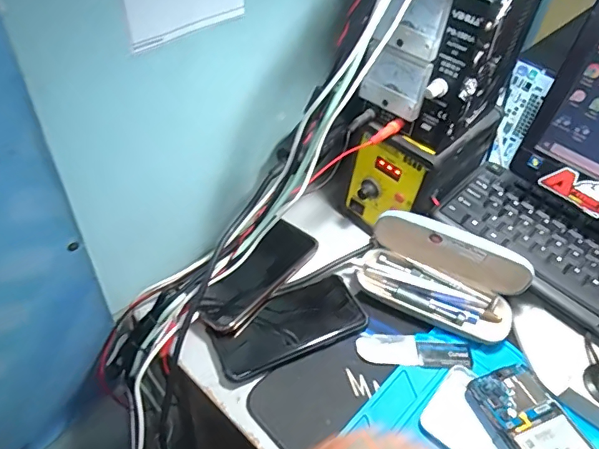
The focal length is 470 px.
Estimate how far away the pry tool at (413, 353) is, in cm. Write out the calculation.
Opposite edges: (355, 347), (470, 354)
Actual size across the line of sight ≈ 11.4 cm
Size in pixels = √((470 - 355)² + (354 - 347)²) = 115 px
Depth = focal length × actual size / size in pixels = 470 × 11.4 / 115 = 46.6 cm
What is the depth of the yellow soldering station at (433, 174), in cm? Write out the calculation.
Opposite edges: (348, 210), (502, 110)
Actual size across the line of sight ≈ 21.4 cm
Size in pixels = √((502 - 348)² + (210 - 110)²) = 184 px
Depth = focal length × actual size / size in pixels = 470 × 21.4 / 184 = 54.7 cm
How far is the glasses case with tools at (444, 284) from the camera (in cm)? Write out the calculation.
Opposite edges: (357, 262), (512, 327)
Actual size across the line of sight ≈ 17.2 cm
Size in pixels = √((512 - 357)² + (327 - 262)²) = 168 px
Depth = focal length × actual size / size in pixels = 470 × 17.2 / 168 = 48.1 cm
